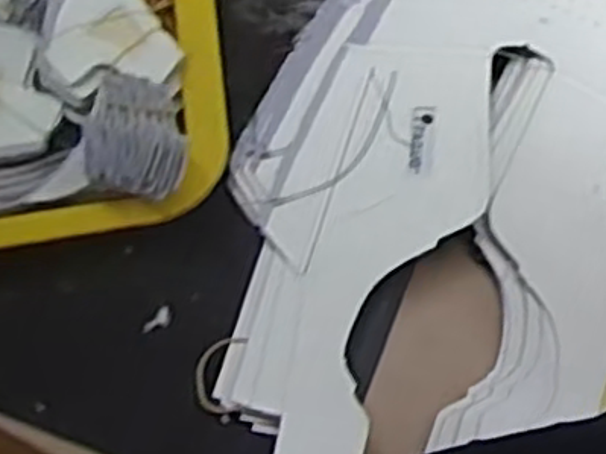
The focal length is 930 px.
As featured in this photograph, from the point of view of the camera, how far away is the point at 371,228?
43.3 centimetres

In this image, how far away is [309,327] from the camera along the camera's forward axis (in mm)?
427

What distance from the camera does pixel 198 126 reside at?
43.7cm

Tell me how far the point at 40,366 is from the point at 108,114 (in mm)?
132

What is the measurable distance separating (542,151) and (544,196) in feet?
0.075

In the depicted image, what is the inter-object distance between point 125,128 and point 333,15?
0.115m

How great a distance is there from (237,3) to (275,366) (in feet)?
0.634

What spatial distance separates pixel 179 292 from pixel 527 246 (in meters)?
0.167

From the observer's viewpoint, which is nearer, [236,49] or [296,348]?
[296,348]

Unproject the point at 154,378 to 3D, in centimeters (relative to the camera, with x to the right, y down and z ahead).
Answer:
(-6.5, 6.9, 46.3)

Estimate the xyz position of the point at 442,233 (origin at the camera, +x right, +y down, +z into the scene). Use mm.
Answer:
(64, 3, 428)

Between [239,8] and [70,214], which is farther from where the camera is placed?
[239,8]

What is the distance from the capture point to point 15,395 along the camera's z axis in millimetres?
476

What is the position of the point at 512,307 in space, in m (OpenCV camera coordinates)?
(0.100, 0.039, 0.440)

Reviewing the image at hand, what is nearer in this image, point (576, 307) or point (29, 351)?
point (576, 307)

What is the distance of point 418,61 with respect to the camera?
447 mm

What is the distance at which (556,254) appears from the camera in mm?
433

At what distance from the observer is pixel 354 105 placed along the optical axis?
0.449m

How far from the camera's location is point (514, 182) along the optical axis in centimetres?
43.5

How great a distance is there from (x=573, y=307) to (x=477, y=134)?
0.095 metres

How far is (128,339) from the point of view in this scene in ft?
1.533
